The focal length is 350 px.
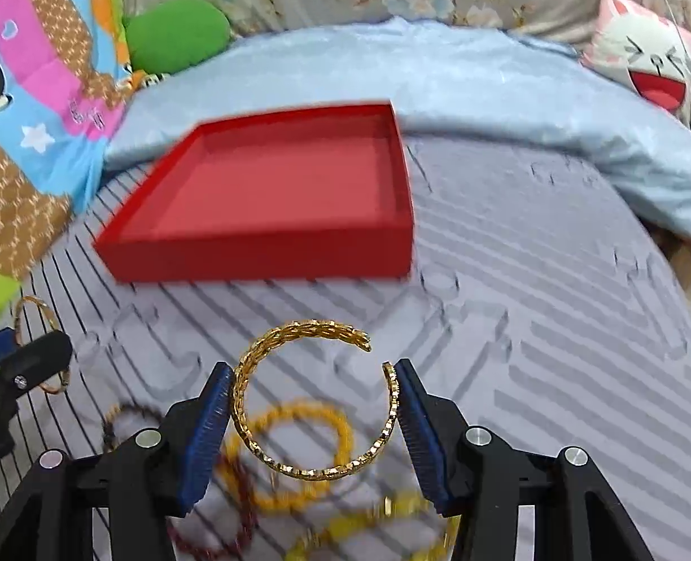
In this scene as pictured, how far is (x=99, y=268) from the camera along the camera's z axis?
273 millimetres

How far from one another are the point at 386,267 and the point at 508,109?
32.2cm

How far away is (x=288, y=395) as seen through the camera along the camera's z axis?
181 millimetres

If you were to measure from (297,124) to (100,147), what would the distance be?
1.037 ft

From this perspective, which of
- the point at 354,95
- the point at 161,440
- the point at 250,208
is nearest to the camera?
the point at 161,440

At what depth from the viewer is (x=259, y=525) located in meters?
0.133

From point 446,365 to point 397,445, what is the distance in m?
0.053

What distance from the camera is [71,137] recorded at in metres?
0.415

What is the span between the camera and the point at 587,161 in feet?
1.172

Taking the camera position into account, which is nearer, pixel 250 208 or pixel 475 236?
pixel 475 236

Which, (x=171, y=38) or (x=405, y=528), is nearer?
(x=405, y=528)

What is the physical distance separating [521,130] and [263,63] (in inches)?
22.29

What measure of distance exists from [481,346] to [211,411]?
0.521 ft

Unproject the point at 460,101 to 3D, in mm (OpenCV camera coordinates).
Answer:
(154, -231, 396)

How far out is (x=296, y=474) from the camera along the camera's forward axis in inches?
4.05

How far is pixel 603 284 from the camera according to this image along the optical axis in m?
0.211

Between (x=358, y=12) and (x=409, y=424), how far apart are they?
1.173 m

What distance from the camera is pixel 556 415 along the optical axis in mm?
155

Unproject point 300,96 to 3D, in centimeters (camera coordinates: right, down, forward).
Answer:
(-5.9, -26.0, 44.2)

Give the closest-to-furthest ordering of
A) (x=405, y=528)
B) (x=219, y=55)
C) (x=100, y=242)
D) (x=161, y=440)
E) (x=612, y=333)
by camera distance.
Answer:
1. (x=161, y=440)
2. (x=405, y=528)
3. (x=612, y=333)
4. (x=100, y=242)
5. (x=219, y=55)

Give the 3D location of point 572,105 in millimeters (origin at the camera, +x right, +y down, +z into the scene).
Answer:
(359, -268, 409)

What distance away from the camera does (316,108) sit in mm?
367

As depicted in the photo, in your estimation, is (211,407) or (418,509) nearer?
(211,407)
